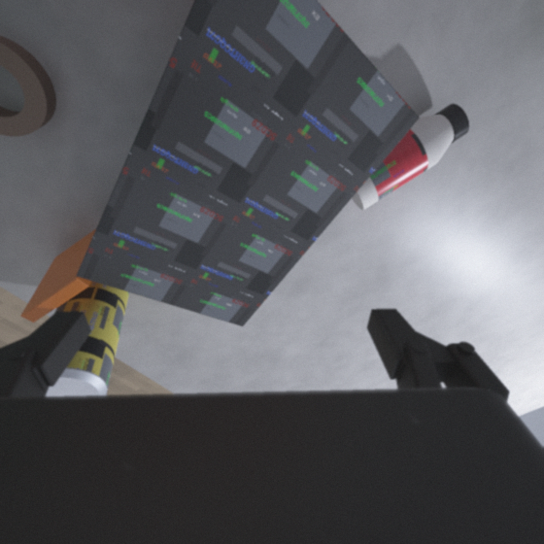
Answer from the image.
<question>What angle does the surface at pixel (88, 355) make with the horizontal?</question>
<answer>Approximately 90°</answer>
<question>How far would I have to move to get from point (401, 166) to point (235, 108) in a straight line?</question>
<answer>Approximately 158mm</answer>
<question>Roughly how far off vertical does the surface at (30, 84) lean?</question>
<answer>Approximately 90°</answer>
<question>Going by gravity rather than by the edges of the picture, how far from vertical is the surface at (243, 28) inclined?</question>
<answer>Approximately 90°</answer>
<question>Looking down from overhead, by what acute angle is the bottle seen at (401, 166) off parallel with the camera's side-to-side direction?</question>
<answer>Approximately 32°</answer>
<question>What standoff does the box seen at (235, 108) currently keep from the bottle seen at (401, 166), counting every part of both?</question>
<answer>Approximately 15mm</answer>
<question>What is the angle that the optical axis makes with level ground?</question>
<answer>Approximately 49°</answer>
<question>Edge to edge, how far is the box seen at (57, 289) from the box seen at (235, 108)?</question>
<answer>Approximately 5mm</answer>
